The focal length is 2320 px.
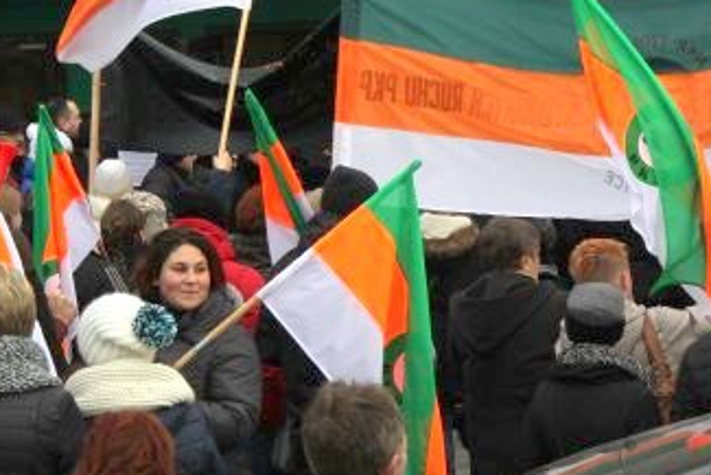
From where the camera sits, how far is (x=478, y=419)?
877 cm

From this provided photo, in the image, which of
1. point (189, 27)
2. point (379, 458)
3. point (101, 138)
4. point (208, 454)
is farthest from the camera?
point (189, 27)

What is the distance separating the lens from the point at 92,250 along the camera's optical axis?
9290mm

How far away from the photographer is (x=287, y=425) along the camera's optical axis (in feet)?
28.4

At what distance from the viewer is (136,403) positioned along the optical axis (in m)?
6.70

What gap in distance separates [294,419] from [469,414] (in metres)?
0.69

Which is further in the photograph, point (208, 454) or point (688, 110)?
point (688, 110)

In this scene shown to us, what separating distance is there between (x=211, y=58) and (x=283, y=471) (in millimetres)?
9481

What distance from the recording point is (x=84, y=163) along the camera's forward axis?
1512 centimetres

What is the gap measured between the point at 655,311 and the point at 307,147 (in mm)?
4687

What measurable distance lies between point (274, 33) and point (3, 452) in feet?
39.0

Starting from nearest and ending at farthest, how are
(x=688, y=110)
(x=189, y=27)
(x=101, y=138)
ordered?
(x=688, y=110)
(x=101, y=138)
(x=189, y=27)

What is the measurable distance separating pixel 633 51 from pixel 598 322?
5.13ft

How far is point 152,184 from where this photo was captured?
41.6 feet

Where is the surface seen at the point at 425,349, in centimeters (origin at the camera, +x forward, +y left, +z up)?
(783, -24, -38)

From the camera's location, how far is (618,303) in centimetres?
744

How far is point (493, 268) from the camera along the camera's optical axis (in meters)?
8.74

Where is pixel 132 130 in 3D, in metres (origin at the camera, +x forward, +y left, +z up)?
(13.06, 1.26, 0.60)

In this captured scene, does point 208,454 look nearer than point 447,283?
Yes

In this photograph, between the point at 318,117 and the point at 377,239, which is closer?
the point at 377,239

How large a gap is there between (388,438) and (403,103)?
5142 mm

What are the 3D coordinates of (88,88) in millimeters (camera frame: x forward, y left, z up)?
(18218, 2093, 1166)

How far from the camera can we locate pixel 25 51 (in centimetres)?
1890
